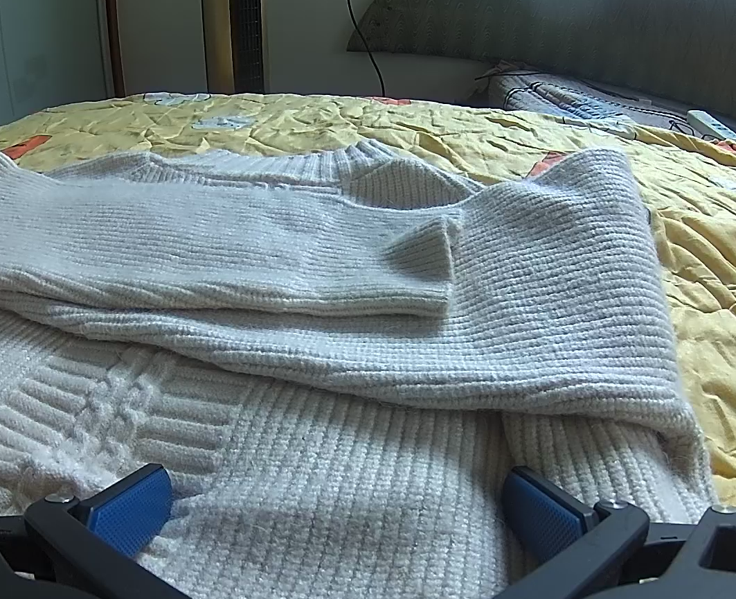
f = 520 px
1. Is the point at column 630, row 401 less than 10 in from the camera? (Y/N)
Y
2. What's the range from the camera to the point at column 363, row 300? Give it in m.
0.199 m
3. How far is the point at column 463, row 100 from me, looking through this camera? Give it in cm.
131.3 cm
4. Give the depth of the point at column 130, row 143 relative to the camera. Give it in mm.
451 mm
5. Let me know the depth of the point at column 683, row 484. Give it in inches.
5.2 in
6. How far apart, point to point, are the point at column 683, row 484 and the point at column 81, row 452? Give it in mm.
193 mm
